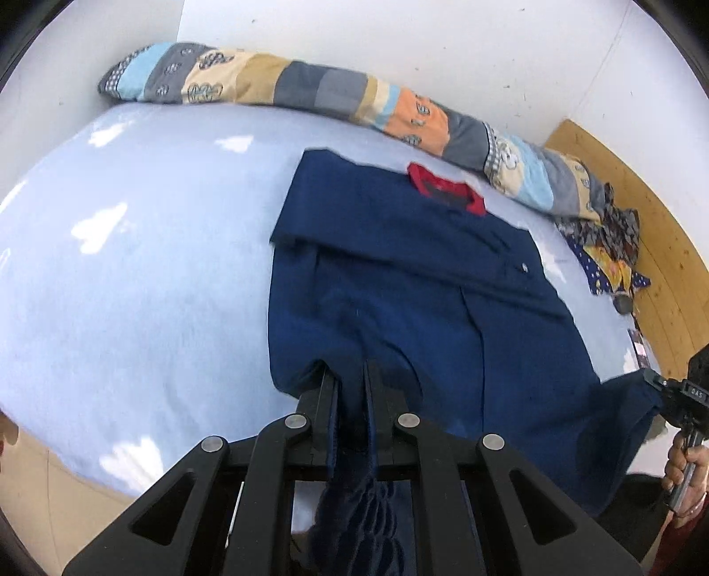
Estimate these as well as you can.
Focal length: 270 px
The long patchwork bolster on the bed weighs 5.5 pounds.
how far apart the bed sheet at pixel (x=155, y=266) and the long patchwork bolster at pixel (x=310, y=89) 581 mm
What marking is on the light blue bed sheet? The light blue sheet has white heart shapes scattered across it.
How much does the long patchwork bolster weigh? The long patchwork bolster weighs 5.5 pounds.
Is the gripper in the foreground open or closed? The gripper is slightly open, with a gap between its two fingers.
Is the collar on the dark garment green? No, the collar is red.
